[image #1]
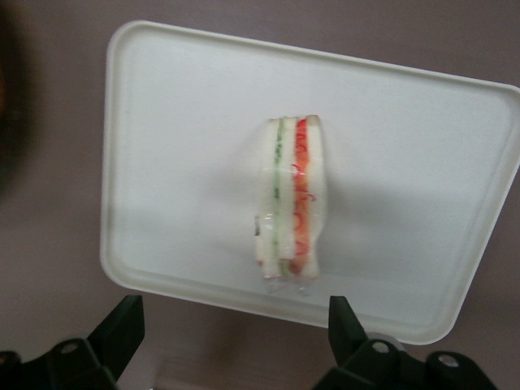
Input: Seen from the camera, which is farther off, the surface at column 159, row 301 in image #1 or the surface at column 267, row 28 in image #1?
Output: The surface at column 159, row 301 in image #1
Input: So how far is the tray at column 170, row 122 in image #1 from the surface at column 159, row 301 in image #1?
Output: Roughly 20.2 centimeters
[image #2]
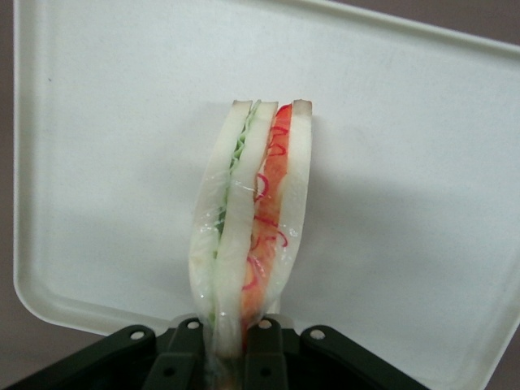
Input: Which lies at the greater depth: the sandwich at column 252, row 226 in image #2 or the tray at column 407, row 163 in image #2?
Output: The tray
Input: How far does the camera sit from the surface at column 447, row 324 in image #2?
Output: Roughly 24.3 centimeters
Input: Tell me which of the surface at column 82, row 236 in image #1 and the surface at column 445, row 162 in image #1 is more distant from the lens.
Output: The surface at column 82, row 236 in image #1
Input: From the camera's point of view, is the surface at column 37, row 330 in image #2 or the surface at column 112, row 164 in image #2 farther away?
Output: The surface at column 37, row 330 in image #2
